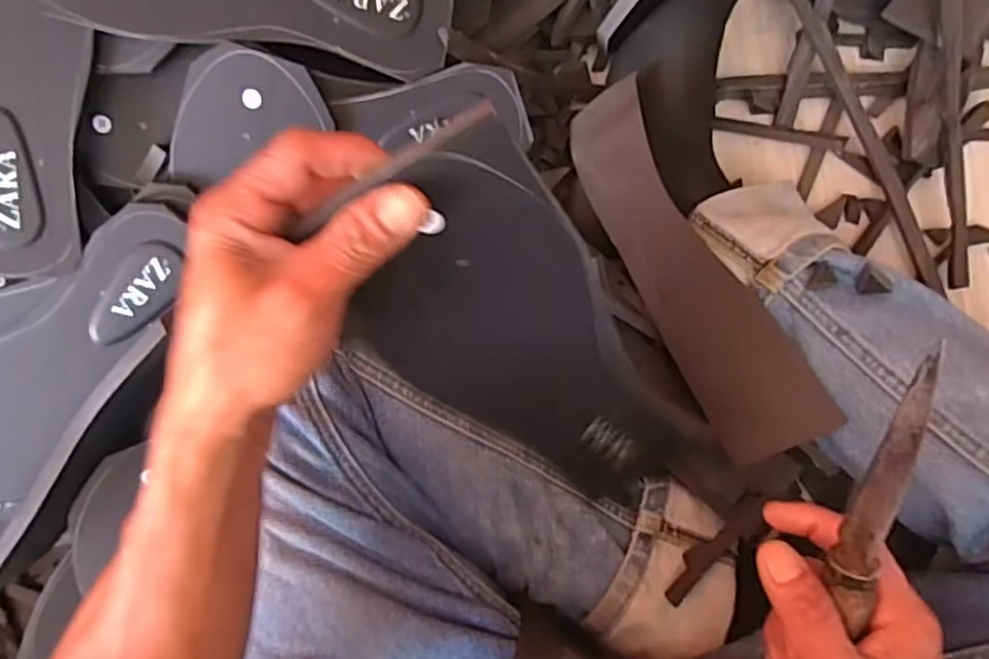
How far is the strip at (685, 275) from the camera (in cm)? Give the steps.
Edges: (586, 108), (795, 449)
Real size ~ 26.0 cm
Size in the image = sqrt((795 - 586)**2 + (449 - 108)**2) = 400 px
Focal length ~ 670 px
Distance = focal length * real size / size in the image = 670 * 26.0 / 400 = 43.5 cm
